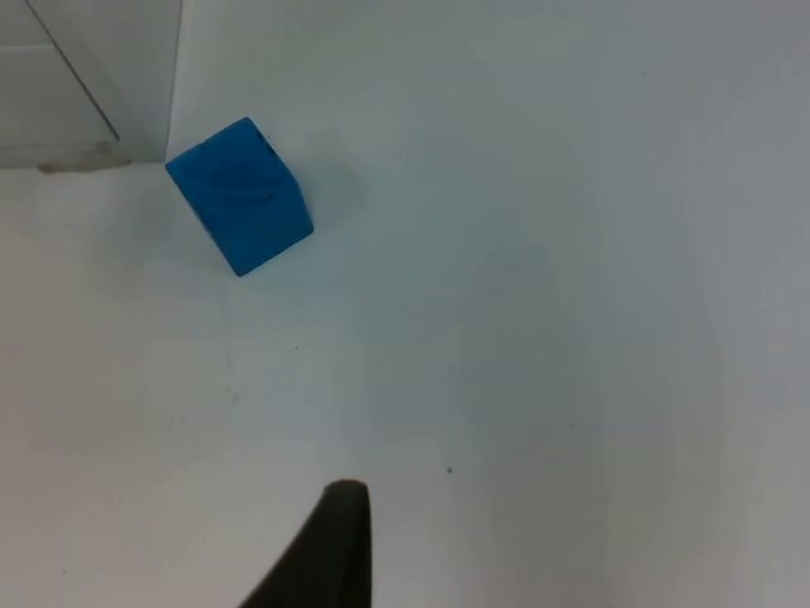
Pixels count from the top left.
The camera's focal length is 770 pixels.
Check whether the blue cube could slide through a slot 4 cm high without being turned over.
No

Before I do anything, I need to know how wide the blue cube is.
~4.9 cm

